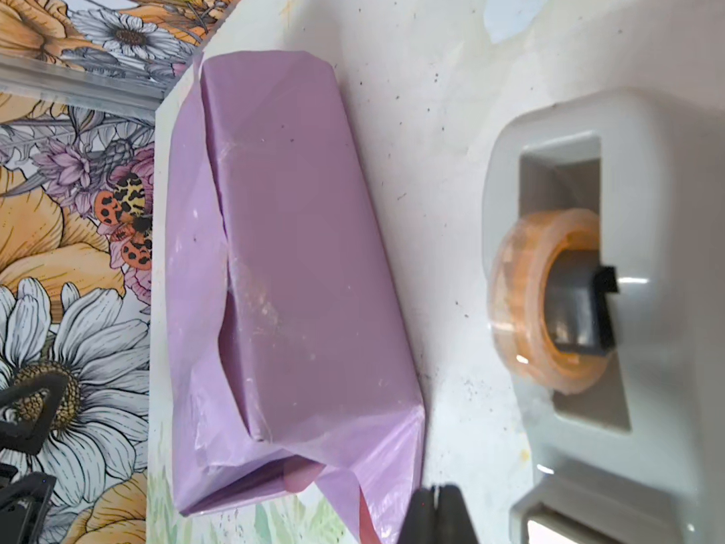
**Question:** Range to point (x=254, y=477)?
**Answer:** 26.4 cm

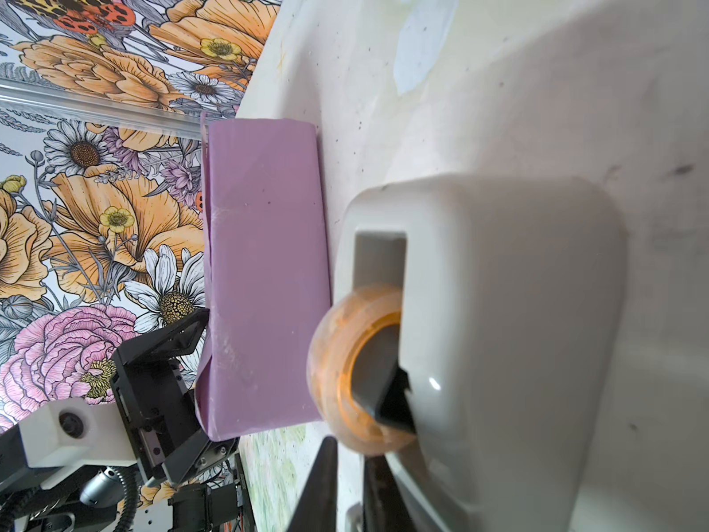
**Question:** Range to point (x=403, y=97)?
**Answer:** 14.3 cm

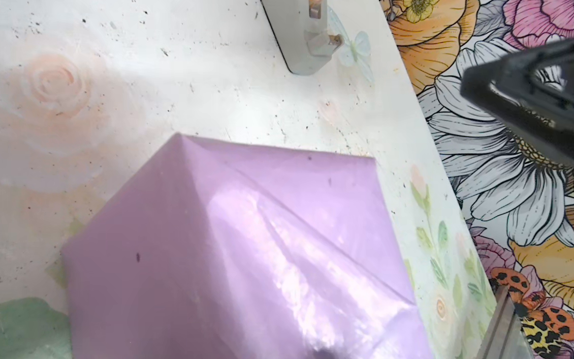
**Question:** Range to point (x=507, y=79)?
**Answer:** 19.0 cm

